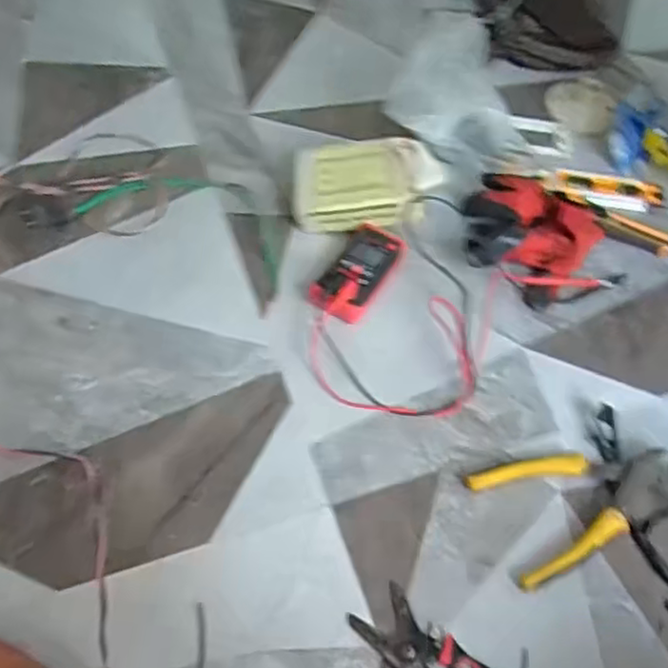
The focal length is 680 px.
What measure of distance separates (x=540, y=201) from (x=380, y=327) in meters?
0.250

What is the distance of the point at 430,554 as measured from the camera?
0.592 meters

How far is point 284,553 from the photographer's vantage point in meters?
0.589

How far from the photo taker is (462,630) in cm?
56.0

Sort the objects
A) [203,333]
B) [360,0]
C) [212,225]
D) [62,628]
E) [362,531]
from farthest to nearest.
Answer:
[360,0] → [212,225] → [203,333] → [362,531] → [62,628]

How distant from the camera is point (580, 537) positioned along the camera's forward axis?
606 millimetres

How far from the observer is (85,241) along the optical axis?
761 mm

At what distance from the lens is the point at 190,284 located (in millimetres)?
736

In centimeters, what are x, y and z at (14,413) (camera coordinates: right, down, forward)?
(-29.8, 7.4, 63.6)

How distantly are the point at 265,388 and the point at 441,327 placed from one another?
0.195 meters

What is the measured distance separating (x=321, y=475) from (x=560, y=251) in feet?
1.211

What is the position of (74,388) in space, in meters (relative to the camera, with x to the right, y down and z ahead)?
(-0.250, 0.053, 0.656)

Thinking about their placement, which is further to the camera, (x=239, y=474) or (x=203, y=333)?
(x=203, y=333)

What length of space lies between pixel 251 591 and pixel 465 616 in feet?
0.589

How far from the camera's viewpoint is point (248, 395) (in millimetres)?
667

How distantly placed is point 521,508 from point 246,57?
71.4cm

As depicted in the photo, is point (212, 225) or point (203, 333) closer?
point (203, 333)

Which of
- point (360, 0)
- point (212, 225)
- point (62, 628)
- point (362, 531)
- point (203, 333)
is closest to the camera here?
point (62, 628)

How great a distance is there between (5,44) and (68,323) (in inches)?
20.83

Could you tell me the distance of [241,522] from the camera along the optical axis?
0.600 metres

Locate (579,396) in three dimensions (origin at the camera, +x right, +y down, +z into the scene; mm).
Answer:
(248, 63, 687)

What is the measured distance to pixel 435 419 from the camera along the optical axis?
0.676 m

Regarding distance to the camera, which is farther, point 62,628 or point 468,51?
point 468,51
